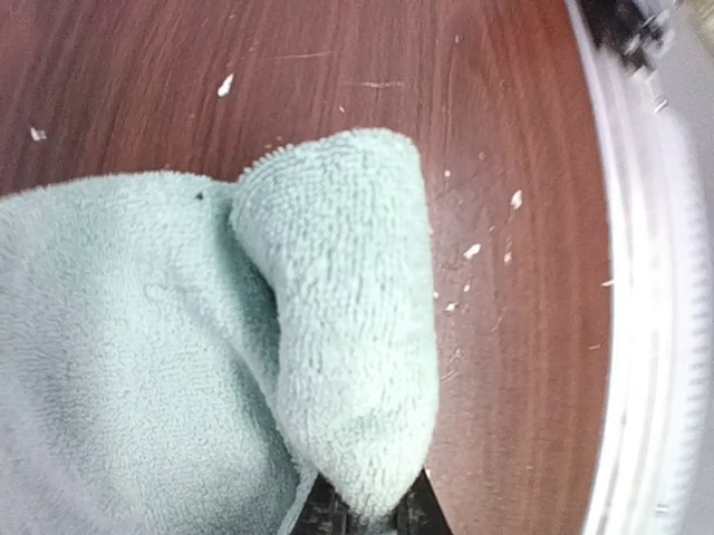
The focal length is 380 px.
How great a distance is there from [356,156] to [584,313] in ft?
0.44

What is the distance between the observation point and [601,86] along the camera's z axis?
0.18 metres

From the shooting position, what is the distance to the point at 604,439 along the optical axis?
15.1 centimetres

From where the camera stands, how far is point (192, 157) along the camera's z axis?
102 mm

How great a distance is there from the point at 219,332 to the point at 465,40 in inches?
6.19

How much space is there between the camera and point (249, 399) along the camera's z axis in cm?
9.3

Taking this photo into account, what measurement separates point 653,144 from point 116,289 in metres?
0.30

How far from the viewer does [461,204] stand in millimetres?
132

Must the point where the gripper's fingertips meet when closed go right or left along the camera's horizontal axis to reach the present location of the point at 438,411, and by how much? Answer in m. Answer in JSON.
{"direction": "right", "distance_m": 0.024}

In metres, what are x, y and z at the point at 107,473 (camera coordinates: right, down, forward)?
(-0.074, 0.056, 0.080)

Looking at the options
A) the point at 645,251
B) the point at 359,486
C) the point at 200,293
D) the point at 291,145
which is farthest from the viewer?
the point at 645,251

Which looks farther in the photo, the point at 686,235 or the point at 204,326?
the point at 686,235

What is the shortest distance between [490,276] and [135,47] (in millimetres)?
154

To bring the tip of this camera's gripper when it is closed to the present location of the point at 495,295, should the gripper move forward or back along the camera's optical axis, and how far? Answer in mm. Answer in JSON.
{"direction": "forward", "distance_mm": 40}

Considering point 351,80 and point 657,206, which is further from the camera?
point 657,206

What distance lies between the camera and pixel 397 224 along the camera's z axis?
0.07 meters

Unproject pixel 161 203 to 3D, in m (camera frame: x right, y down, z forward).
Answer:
(-0.055, -0.020, 0.089)

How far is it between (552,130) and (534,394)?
121mm

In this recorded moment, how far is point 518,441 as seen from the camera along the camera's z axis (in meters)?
0.13

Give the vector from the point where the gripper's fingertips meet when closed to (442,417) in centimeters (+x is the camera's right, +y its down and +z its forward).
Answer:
(2.5, -0.5, 2.8)

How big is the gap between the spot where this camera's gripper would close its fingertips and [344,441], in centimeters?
3.1

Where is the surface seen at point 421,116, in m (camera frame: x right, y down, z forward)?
(0.020, -0.061, 0.130)

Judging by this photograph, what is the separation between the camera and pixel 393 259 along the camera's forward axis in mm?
73

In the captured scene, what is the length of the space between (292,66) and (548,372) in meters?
0.15

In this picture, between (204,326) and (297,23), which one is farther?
(297,23)

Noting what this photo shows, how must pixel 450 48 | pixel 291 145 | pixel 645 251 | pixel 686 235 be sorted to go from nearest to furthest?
1. pixel 291 145
2. pixel 450 48
3. pixel 645 251
4. pixel 686 235

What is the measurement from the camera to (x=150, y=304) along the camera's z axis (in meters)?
0.09
